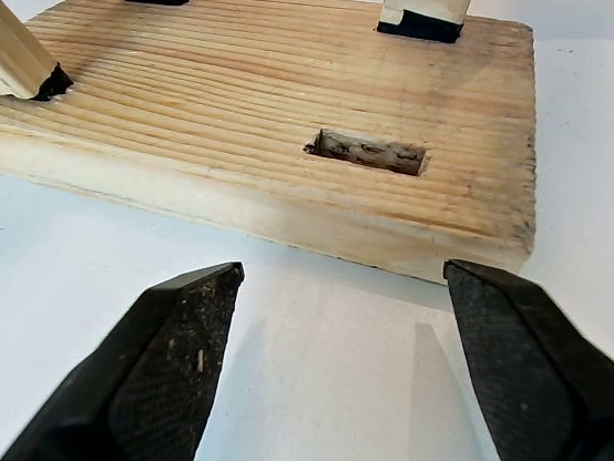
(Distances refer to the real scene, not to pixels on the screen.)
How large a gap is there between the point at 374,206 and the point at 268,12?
0.502 ft

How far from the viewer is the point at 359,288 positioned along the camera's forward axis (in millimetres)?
119

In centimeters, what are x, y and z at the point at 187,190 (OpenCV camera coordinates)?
(-4.4, -1.5, 12.9)

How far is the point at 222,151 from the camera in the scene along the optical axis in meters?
0.13

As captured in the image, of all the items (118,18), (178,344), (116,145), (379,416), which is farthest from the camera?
(118,18)

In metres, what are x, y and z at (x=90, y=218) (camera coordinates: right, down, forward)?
(-0.088, -0.004, 0.146)

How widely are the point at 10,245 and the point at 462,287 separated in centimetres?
16.5

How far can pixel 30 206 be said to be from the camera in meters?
0.15

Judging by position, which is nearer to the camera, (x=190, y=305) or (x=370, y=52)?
(x=190, y=305)

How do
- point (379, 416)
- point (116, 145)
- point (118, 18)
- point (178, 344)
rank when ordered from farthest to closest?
1. point (118, 18)
2. point (116, 145)
3. point (379, 416)
4. point (178, 344)

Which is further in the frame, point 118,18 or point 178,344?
point 118,18

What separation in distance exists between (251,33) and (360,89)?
7.5 centimetres

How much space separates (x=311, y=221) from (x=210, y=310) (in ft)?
0.16

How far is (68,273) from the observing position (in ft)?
0.43

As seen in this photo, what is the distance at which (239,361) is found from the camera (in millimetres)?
107

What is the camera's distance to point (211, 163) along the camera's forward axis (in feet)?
0.40

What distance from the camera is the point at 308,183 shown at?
114 mm

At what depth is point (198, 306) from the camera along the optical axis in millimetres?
76

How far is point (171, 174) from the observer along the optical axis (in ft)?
0.41

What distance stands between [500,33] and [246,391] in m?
0.21

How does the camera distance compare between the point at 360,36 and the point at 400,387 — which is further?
the point at 360,36

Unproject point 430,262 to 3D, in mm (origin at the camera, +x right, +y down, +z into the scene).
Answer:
(42, 11, 110)

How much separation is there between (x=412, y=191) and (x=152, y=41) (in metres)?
0.16
